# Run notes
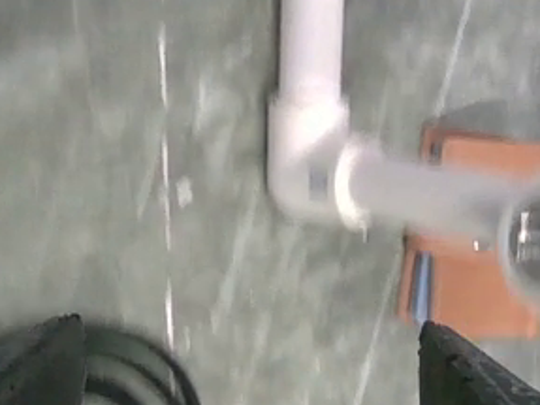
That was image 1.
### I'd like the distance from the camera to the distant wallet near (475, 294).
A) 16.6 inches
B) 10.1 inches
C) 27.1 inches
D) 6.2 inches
A) 16.6 inches

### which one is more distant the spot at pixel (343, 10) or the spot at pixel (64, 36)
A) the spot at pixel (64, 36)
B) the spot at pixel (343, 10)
B) the spot at pixel (343, 10)

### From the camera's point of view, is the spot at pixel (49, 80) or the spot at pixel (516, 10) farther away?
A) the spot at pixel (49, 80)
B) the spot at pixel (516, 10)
B) the spot at pixel (516, 10)

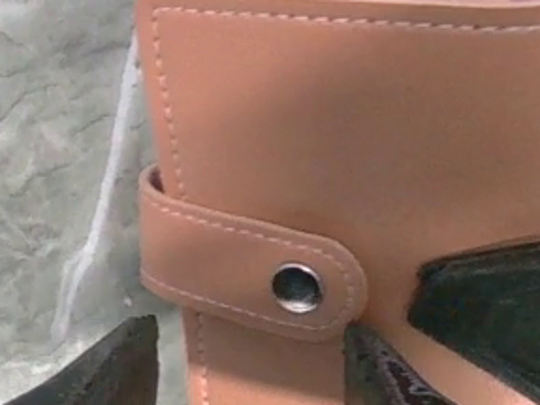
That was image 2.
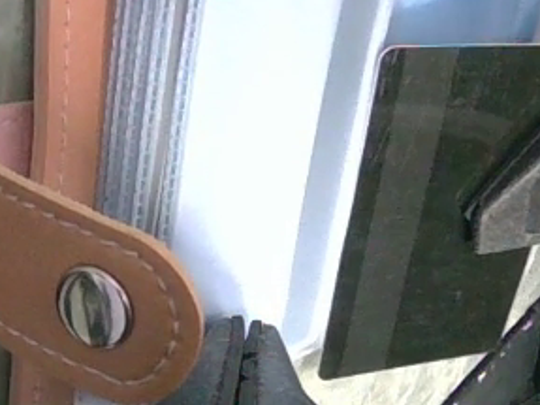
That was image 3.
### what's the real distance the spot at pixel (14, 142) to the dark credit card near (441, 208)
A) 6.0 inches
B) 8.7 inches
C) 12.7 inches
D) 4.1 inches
D) 4.1 inches

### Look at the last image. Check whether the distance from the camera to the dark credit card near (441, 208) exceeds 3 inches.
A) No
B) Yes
B) Yes

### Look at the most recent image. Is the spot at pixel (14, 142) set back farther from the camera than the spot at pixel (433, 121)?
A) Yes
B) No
B) No

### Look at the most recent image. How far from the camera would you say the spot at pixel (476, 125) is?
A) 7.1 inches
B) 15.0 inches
A) 7.1 inches

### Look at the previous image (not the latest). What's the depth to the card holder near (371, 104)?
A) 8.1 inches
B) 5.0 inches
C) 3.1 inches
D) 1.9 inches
B) 5.0 inches

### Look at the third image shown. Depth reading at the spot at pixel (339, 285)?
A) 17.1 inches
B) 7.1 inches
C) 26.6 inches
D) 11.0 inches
B) 7.1 inches

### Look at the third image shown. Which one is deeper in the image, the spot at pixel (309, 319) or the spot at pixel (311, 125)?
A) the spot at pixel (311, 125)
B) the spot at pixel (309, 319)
B) the spot at pixel (309, 319)

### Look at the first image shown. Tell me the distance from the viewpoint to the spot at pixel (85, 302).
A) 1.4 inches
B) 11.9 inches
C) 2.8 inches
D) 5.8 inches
B) 11.9 inches

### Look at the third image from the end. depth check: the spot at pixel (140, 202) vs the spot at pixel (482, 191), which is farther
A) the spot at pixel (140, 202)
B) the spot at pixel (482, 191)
A) the spot at pixel (140, 202)

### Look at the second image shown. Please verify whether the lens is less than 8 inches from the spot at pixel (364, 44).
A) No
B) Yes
B) Yes

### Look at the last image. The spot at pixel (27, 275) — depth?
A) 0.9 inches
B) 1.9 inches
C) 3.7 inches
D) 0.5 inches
C) 3.7 inches

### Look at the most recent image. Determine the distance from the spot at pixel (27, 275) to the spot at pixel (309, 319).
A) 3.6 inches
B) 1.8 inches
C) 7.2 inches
A) 3.6 inches

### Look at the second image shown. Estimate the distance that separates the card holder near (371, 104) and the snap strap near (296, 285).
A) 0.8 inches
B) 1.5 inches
B) 1.5 inches

